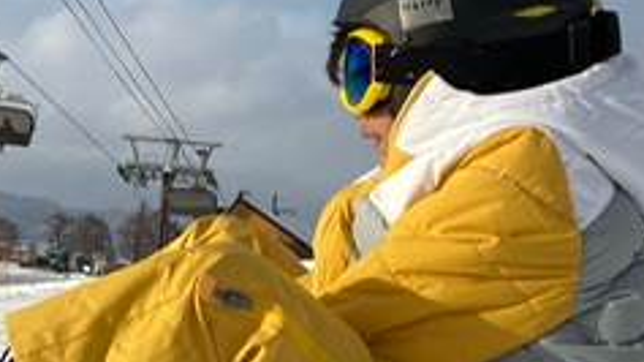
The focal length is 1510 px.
> nearer the camera? the black helmet or the spot at pixel (262, 333)
(A) the spot at pixel (262, 333)
(B) the black helmet
A
> From the camera, how far is the jacket sleeve near (463, 262)?
(A) 135 cm
(B) 64 cm
(C) 284 cm
A
> please estimate depth for the spot at pixel (599, 262)
(A) 201 cm
(B) 138 cm
B
> Let me check the distance from the spot at pixel (528, 31) to the jacket sleeve near (463, 262).
(A) 27 cm
(B) 5 cm
(C) 15 cm
(D) 8 cm
A
> Checking: how far is the spot at pixel (580, 232) from my camera right now?
(A) 136 cm
(B) 199 cm
(C) 64 cm
(D) 93 cm
A
